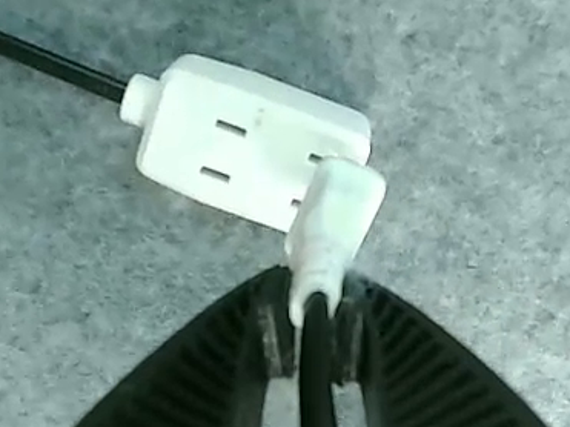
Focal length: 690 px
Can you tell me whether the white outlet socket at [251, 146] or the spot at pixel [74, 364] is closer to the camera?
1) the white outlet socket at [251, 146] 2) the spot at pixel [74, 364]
1
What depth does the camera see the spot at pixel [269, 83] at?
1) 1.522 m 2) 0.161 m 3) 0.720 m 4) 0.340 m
2
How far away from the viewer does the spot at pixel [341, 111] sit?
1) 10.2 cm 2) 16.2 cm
2
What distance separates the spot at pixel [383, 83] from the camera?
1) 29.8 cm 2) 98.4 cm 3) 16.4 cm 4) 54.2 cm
3
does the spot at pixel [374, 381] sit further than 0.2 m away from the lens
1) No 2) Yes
1
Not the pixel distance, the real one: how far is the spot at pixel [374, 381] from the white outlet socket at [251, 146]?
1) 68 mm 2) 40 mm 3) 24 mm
1
